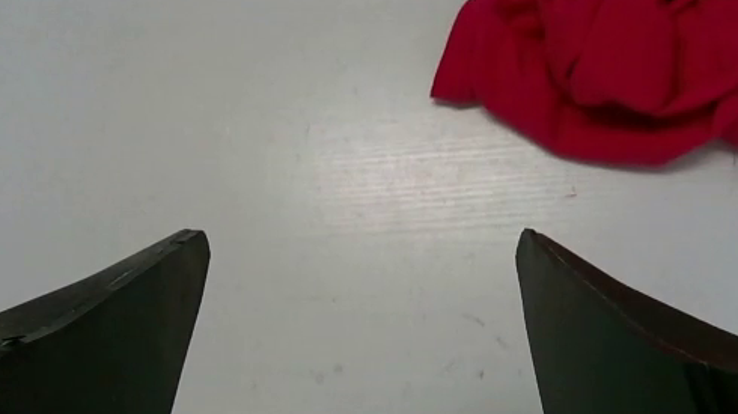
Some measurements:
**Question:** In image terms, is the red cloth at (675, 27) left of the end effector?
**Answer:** No.

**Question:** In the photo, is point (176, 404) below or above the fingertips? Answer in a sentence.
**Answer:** In the photo, point (176, 404) is below the fingertips.

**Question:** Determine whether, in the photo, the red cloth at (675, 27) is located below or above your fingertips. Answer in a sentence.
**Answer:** The red cloth at (675, 27) appears above the fingertips in the photo.

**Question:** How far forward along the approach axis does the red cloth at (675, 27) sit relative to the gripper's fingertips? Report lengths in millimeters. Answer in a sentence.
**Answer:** The fingertips would draw level with the red cloth at (675, 27) after a forward move of 223 mm.

